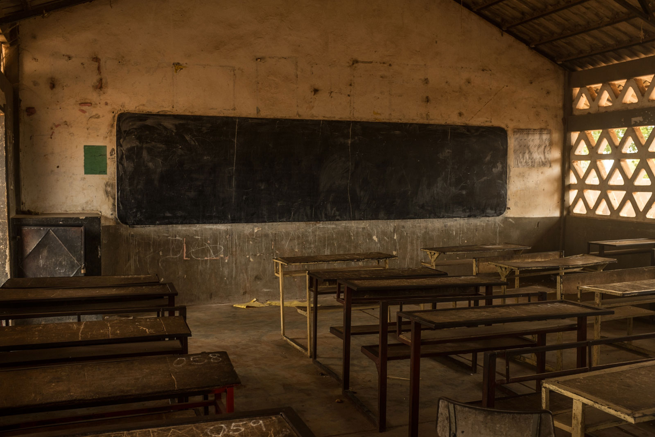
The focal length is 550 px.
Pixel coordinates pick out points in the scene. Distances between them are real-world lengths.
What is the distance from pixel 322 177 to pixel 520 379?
4.03 metres

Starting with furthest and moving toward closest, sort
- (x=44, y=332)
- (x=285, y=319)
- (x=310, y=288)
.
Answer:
(x=285, y=319) → (x=310, y=288) → (x=44, y=332)

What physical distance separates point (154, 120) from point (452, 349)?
4.00 meters

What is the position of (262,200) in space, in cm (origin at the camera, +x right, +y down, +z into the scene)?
(-73, -20, 614)

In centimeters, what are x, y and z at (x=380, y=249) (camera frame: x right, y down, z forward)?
(64, 38, 668)

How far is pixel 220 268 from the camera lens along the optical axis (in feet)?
19.8

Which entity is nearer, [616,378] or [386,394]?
[616,378]

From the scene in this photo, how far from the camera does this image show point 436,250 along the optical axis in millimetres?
5520

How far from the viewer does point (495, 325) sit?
3361 millimetres

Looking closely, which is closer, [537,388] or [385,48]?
[537,388]

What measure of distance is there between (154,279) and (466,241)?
4.39 metres

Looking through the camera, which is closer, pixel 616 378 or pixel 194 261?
pixel 616 378

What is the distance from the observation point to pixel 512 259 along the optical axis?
504cm

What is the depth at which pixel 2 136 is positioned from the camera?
4.79m

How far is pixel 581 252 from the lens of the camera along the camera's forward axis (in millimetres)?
7301

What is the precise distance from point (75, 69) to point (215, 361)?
4403 mm

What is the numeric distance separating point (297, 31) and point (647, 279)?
4267mm

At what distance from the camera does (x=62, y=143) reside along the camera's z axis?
214 inches

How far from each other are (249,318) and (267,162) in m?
1.76

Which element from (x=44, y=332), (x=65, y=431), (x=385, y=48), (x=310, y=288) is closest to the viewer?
(x=65, y=431)

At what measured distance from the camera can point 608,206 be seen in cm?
686

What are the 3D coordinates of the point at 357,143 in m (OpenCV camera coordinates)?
(0.36, -0.89, 6.46)

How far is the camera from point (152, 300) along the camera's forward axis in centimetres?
400
